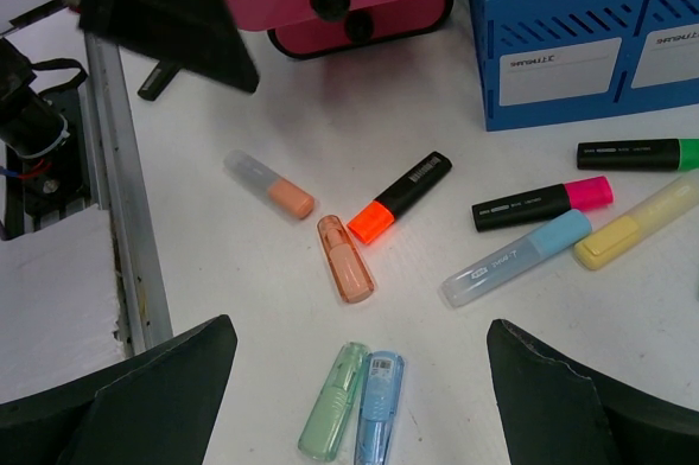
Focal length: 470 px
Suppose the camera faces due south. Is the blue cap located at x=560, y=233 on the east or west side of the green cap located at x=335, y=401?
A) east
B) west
B
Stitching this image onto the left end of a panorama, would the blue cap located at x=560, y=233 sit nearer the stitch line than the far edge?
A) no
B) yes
B
